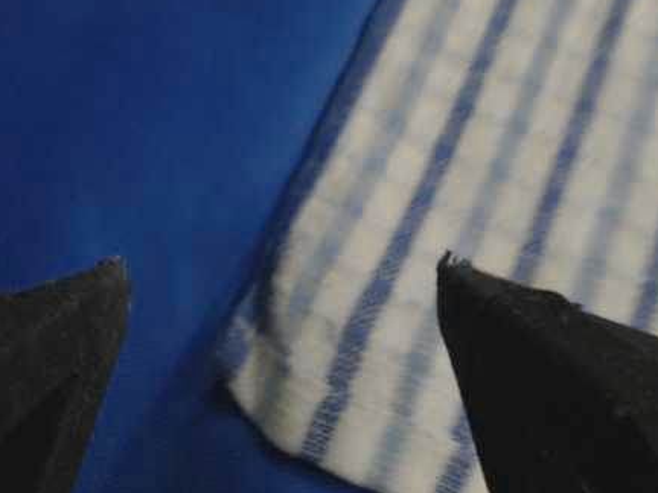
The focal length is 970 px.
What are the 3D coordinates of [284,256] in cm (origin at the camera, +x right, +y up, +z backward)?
(-1.0, -0.2, -21.8)

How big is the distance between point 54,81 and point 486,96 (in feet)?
0.351

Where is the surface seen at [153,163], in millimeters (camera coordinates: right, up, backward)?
(-41, 20, -227)

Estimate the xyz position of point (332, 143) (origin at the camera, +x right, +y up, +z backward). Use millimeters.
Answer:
(1, 25, -232)

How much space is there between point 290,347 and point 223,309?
17 mm

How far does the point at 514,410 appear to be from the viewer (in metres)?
0.139

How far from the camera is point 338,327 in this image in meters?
0.212

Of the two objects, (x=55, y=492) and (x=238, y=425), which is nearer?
(x=55, y=492)

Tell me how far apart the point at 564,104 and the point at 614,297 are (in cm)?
5.2

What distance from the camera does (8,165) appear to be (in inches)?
8.90

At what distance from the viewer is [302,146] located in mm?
231

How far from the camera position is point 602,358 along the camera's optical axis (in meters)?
0.112

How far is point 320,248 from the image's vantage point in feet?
0.718

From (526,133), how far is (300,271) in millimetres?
67

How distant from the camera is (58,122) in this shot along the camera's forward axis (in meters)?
0.231

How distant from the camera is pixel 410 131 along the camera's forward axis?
235 millimetres

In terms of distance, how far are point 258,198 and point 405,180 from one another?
35 mm

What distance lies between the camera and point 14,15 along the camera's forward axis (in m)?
0.246

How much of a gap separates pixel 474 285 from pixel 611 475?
53 millimetres

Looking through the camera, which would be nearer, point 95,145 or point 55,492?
point 55,492
